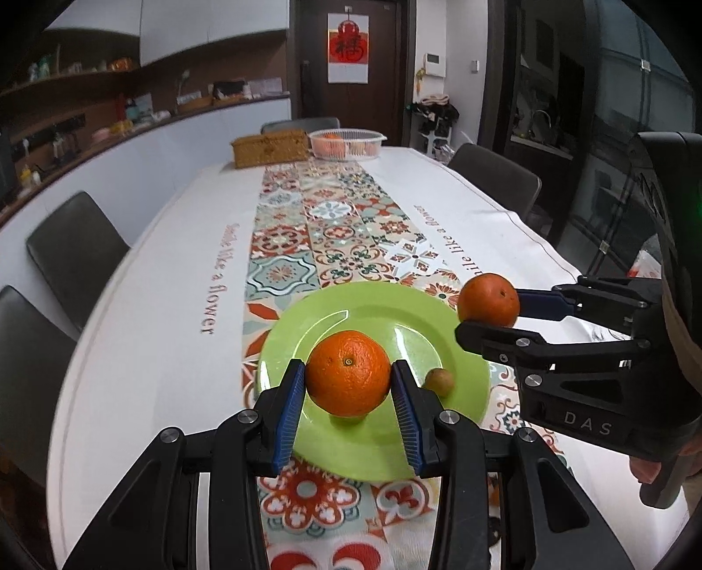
Between point <252, 269> and point <402, 236>, the nearer to the camera turns out to be point <252, 269>.
The camera sees point <525, 405> at a depth of 0.08 m.
Of point <433, 260> and point <291, 175>, the lower depth value goes to point <433, 260>.
The segment joining point <402, 236> and point <233, 289> has a length of 0.28 m.
The range from the camera to point <474, 124> is 1.45 m.
The range from the camera to point <233, 289> is 0.34 m.
A string stretched from point <525, 405> to point <291, 175> would measure 0.75 m.
